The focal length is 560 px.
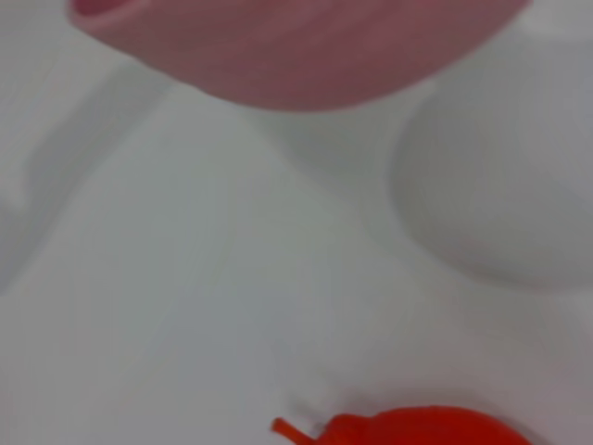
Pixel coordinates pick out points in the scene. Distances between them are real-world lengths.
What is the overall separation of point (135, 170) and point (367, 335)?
195 millimetres

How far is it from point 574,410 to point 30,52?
0.47 metres

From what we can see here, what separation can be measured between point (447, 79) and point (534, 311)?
0.15m

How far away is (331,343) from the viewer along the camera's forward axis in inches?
10.44

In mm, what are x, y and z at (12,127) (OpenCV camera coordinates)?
(-219, -73, 427)

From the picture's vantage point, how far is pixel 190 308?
0.981 ft

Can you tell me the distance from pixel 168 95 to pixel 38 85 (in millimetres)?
125

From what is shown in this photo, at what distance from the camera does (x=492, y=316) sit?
9.83 inches

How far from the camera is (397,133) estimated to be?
1.043ft

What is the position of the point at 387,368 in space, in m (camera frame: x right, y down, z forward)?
(0.038, 0.065, 0.251)

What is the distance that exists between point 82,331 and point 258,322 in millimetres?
104

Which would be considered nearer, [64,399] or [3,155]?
[64,399]

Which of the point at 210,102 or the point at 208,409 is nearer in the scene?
the point at 208,409

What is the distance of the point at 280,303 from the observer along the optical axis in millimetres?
285

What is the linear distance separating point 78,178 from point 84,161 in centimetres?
1.4

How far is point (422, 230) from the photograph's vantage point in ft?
0.93

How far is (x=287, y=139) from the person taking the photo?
0.34 m

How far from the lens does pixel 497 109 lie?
306mm

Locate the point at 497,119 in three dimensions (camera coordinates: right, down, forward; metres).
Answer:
(0.104, -0.056, 0.303)

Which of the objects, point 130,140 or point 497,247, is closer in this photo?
point 497,247

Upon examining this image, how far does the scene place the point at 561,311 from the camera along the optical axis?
242 millimetres
